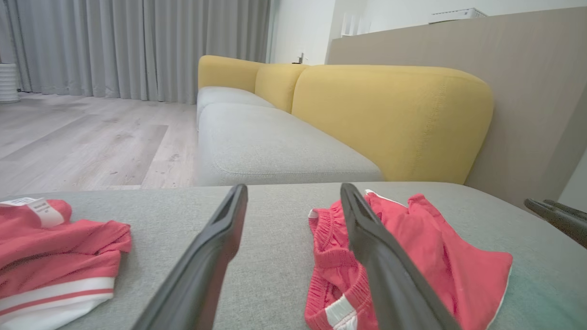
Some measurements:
How far off is the yellow backrest near x=394, y=115 from whoever took this picture? Give it in feet. Answer: The z-distance from the camera to the yellow backrest near x=394, y=115 is 2.6 ft.
What's the range from the camera to the spot at pixel x=41, y=76? Give it in feet. Answer: The spot at pixel x=41, y=76 is at a depth of 8.6 ft.
Give an estimate of the distance between the yellow backrest near x=394, y=115 and the spot at pixel x=363, y=214. Give it in feet. Answer: The estimated distance from the spot at pixel x=363, y=214 to the yellow backrest near x=394, y=115 is 2.6 ft.
From where this photo was taken, how far away is the spot at pixel x=238, y=145? Give it in feet. Answer: Relative to the camera, the spot at pixel x=238, y=145 sits at a depth of 2.3 ft.
depth of the spot at pixel x=317, y=88
Give it in feet. Answer: As far as I can tell, the spot at pixel x=317, y=88 is 4.4 ft from the camera.
What's the front-to-back distance from the spot at pixel x=363, y=214 to the spot at pixel x=241, y=78, relative to the camera? Give it in feet. Answer: The spot at pixel x=241, y=78 is farther from the camera than the spot at pixel x=363, y=214 by 8.4 ft.
